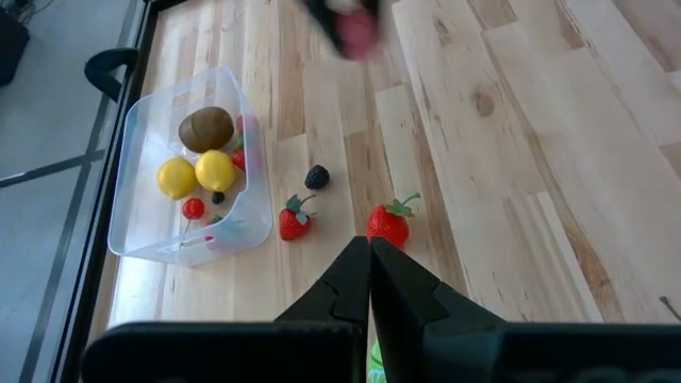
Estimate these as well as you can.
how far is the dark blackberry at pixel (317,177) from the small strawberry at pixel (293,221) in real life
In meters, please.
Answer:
around 0.053 m
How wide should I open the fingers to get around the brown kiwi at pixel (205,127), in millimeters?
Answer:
around 63 mm
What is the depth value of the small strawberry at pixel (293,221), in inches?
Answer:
around 13.1 in
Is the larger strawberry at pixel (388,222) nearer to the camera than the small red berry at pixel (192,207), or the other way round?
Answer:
the larger strawberry
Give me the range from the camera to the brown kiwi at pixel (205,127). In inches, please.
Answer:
around 15.4 in
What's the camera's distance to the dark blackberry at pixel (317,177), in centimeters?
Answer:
around 35.2 cm
